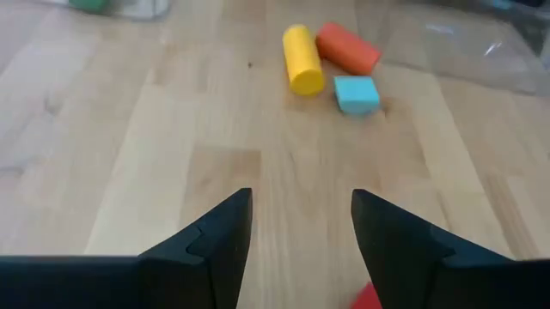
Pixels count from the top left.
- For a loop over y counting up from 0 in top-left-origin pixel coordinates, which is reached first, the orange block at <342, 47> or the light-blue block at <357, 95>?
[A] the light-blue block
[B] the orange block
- [B]
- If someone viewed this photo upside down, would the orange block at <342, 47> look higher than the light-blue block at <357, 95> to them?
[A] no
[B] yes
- [A]
